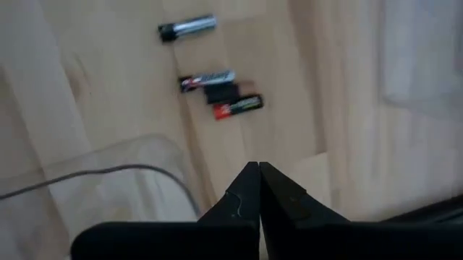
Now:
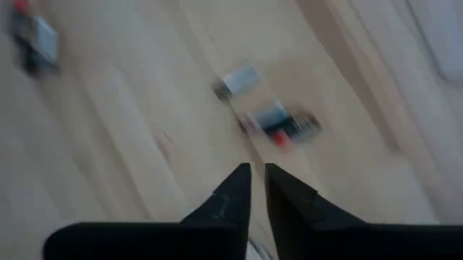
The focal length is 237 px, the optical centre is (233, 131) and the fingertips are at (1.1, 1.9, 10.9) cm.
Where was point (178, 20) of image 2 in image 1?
out of view
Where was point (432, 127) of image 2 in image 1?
[358, 139]
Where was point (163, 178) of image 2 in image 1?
[65, 118]
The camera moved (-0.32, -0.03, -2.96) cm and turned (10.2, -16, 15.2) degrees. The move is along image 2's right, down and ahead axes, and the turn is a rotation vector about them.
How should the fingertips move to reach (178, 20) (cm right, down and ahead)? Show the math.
Same point in image 1: out of view, so can't triangulate
Depth ≈ 25.2 cm
Right of the camera = (x - centre x) · depth / focal length = (178 - 233) · 25.2 / 237 = -5.8 cm
Down from the camera = (y - centre y) · depth / focal length = (20 - 131) · 25.2 / 237 = -11.8 cm
Offset = (right, down, depth) - fingertips = (-5.8, -11.8, 25.2) - (1.1, 1.9, 10.9) = (-6.9, -13.7, 14.3) cm
Would closing now pinch that exact spot? no
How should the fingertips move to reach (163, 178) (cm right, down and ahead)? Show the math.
Same point in image 1: (65, 118)
Lens distortion: small, but the parallax is too slight for a reliable depth
Depth ≈ 26.2 cm
Right of the camera = (x - centre x) · depth / focal length = (163 - 233) · 26.2 / 237 = -7.7 cm
Down from the camera = (y - centre y) · depth / focal length = (178 - 131) · 26.2 / 237 = 5.2 cm
Offset = (right, down, depth) - fingertips = (-7.7, 5.2, 26.2) - (1.1, 1.9, 10.9) = (-8.8, 3.3, 15.3) cm
Would closing now pinch that exact spot? no
